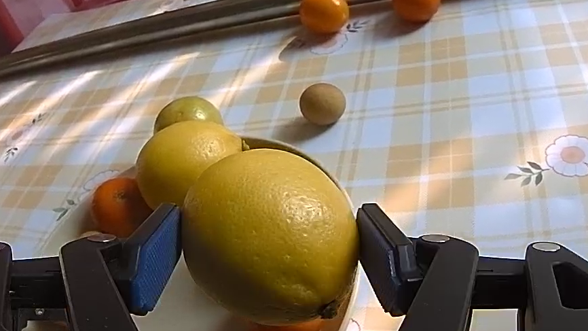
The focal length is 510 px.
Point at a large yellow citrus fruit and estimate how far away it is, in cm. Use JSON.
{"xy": [267, 230], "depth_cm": 10.7}
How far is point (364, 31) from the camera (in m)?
0.398
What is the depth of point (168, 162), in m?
0.268
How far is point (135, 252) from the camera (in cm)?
9.8
